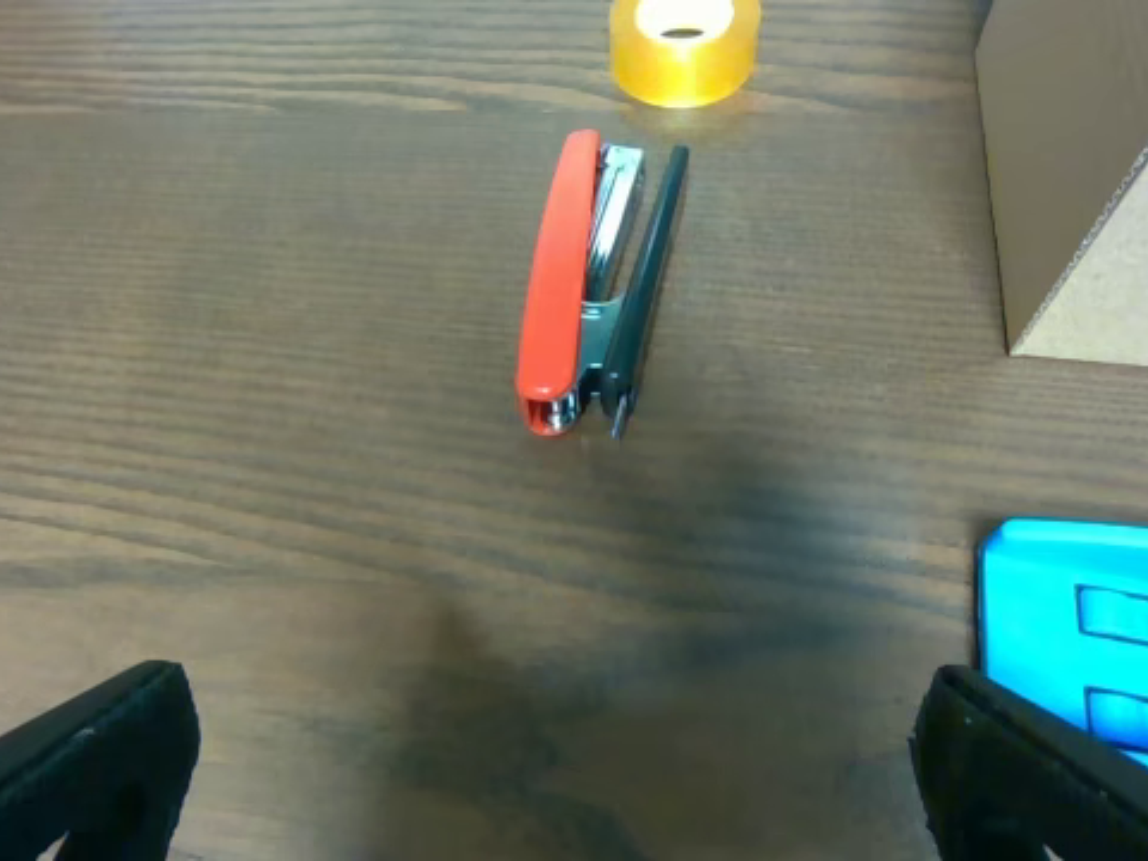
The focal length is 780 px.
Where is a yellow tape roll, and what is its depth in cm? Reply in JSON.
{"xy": [687, 44], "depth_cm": 25.6}
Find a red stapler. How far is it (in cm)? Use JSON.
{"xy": [579, 283], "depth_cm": 20.7}
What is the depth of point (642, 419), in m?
0.212
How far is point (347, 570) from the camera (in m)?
0.199
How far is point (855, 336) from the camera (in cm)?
21.9
